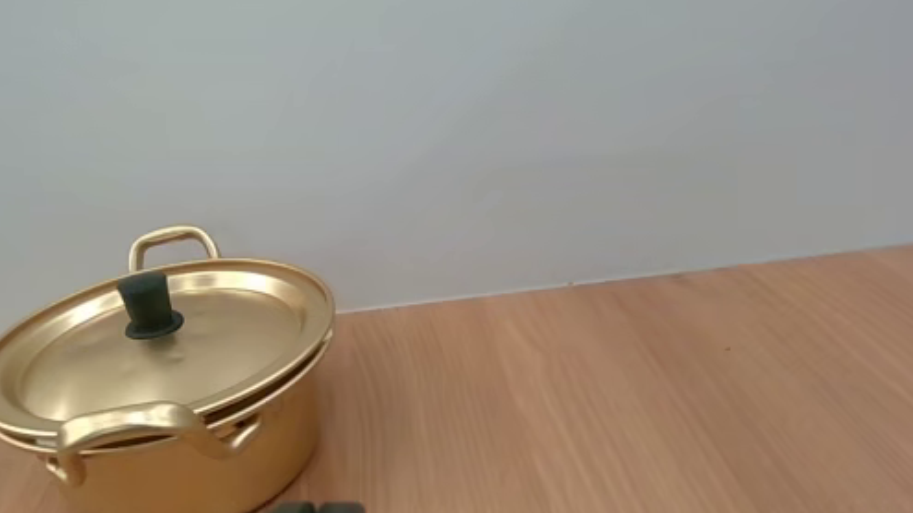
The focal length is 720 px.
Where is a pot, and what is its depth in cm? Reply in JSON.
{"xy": [172, 453], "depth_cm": 28.9}
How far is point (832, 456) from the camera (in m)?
0.320
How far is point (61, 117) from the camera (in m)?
0.430
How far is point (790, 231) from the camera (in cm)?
49.1
